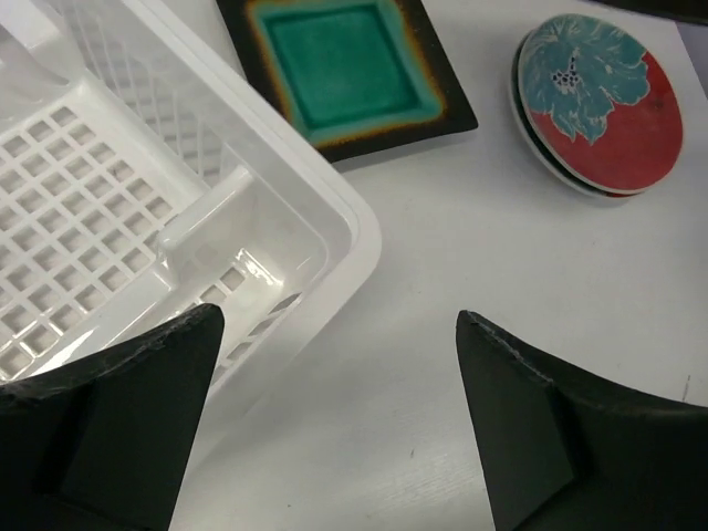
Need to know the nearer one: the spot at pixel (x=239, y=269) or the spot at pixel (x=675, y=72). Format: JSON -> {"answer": "spot at pixel (x=239, y=269)"}
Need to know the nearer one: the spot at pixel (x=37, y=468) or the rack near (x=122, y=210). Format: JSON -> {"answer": "spot at pixel (x=37, y=468)"}
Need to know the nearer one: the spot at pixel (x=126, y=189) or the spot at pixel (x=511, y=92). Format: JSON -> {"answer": "spot at pixel (x=126, y=189)"}
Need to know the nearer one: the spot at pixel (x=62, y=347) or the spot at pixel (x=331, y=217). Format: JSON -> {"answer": "spot at pixel (x=331, y=217)"}
